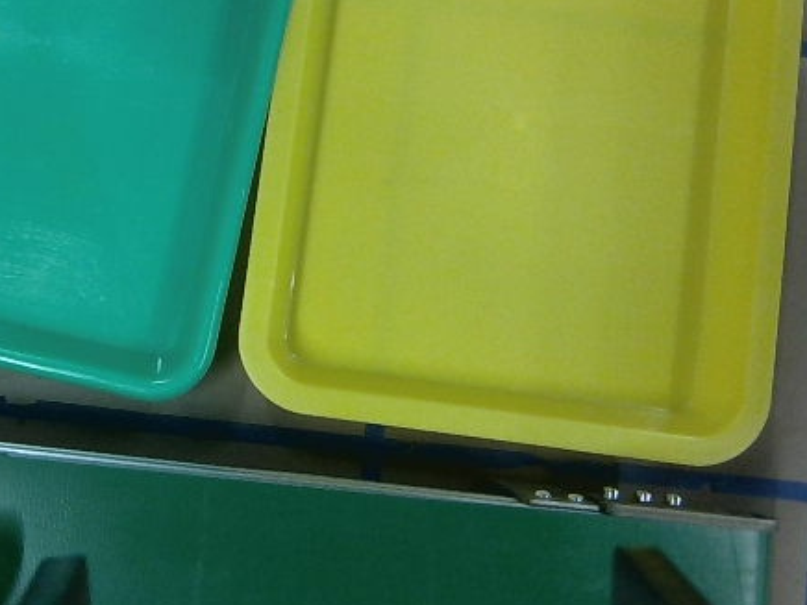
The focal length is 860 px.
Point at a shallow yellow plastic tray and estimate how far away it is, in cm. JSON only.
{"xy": [522, 200], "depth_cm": 45.0}
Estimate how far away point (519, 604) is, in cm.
36.8
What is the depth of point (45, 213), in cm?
44.3
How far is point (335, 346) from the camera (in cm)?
44.2
